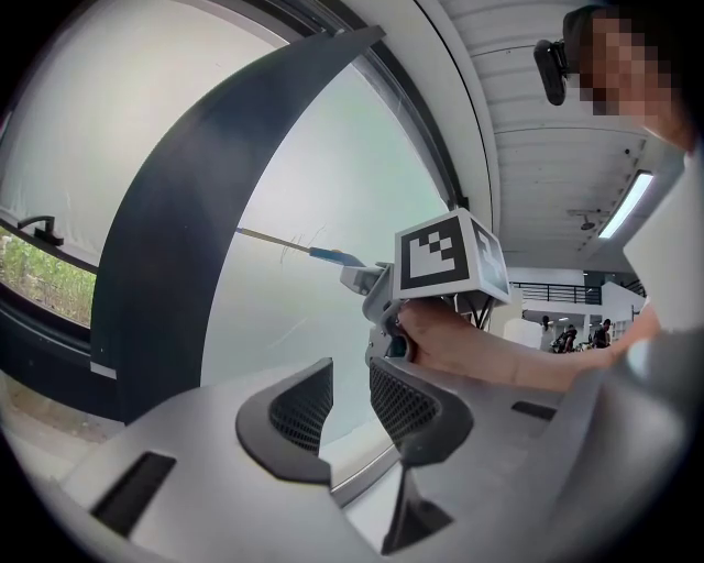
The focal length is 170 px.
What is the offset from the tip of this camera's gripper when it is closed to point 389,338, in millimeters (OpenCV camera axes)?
(31, 3, 42)

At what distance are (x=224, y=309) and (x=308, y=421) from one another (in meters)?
0.210

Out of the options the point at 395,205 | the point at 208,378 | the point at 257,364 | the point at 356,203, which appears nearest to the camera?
the point at 208,378

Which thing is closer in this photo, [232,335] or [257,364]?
[232,335]

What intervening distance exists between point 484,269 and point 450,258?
2.5 cm

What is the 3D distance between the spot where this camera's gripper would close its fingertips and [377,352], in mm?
60

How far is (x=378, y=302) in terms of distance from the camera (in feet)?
0.483

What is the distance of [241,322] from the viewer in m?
0.223

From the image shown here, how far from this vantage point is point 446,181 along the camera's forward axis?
4.323 ft

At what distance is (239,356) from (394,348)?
9.16 inches

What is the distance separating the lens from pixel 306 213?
0.971ft

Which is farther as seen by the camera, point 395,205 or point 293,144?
point 395,205

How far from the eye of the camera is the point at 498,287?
0.331ft

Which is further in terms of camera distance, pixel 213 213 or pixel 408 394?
pixel 213 213

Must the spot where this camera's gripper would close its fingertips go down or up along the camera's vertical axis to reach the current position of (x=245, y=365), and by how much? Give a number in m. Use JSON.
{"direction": "down", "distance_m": 0.086}

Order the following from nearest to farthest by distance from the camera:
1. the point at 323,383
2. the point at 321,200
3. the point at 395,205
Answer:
the point at 323,383 → the point at 321,200 → the point at 395,205

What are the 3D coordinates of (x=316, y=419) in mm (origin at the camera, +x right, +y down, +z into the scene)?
(-19, 80, 77)

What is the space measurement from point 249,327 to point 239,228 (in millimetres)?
152

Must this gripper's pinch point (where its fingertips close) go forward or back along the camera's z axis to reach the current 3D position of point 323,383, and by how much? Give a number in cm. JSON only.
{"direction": "back", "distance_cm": 2.3}

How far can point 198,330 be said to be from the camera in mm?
108

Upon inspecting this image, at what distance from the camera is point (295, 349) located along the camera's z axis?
29.2 cm

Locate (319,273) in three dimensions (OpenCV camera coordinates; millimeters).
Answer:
(-59, -13, 324)

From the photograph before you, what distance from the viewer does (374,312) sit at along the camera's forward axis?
150 mm

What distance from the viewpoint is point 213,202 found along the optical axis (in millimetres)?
109

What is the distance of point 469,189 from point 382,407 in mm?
2046

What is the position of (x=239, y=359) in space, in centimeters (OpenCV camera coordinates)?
(-17.3, 12.5, 21.9)

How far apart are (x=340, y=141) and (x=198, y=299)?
1.467ft
